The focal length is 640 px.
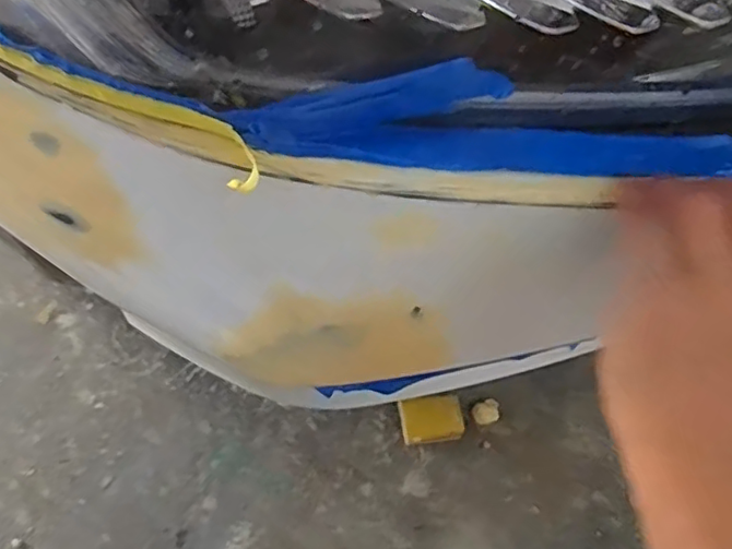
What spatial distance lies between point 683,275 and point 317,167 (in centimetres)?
16.2

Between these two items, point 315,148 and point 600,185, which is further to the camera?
point 600,185

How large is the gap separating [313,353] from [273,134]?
0.163 m

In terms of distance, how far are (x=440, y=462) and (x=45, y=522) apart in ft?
1.627

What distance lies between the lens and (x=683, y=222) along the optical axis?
28.0 centimetres

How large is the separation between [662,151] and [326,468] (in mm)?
624

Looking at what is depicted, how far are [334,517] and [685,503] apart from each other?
606 millimetres

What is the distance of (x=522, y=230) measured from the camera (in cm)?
34.2

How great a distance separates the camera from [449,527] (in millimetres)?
814

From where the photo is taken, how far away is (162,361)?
0.878 metres

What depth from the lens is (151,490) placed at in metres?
0.824

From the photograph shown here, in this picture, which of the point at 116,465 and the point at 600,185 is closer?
the point at 600,185

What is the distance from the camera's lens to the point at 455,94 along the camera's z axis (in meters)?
0.293

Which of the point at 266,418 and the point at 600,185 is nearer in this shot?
the point at 600,185

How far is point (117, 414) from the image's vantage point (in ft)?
2.787

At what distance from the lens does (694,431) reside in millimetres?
275

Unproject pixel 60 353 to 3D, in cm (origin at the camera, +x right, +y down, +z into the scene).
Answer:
(-42.5, 10.9, 88.8)

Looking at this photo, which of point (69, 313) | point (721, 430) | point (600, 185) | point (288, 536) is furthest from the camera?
point (69, 313)

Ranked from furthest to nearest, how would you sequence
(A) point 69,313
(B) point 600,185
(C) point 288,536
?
(A) point 69,313, (C) point 288,536, (B) point 600,185

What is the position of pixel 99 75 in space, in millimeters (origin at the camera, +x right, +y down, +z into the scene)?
(-112, -83, 260)

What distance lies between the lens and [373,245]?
34.4 cm

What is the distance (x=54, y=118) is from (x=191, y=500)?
64.4cm

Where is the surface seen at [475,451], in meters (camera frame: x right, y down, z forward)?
(0.139, 0.224, 0.847)
